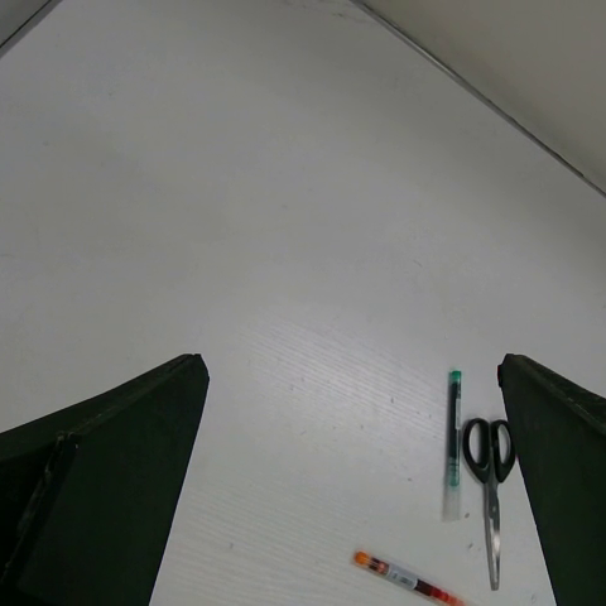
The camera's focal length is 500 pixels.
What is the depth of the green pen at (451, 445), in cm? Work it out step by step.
Real size ≈ 14.1 cm
Edge pixels: (451, 520), (453, 370)
Size in the image = √((453 − 451)² + (520 − 370)²) = 150 px
Depth = focal length × real size ÷ size in the image = 500 × 14.1 ÷ 150 = 47.0 cm
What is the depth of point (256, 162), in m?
0.465
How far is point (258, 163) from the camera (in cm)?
46.6
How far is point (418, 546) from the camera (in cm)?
43.4
